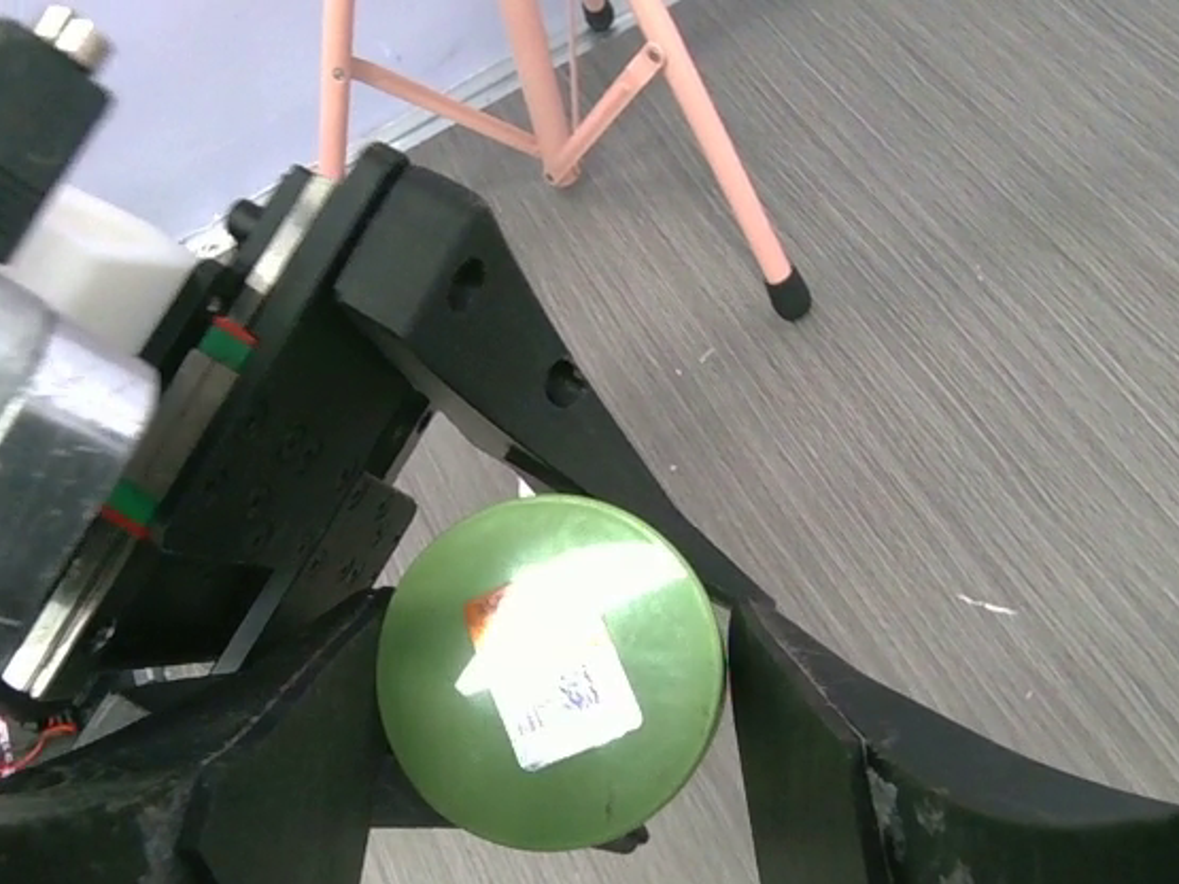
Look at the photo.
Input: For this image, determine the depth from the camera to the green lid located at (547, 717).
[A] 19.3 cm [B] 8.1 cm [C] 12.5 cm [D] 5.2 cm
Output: [C] 12.5 cm
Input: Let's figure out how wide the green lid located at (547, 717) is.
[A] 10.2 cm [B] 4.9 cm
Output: [B] 4.9 cm
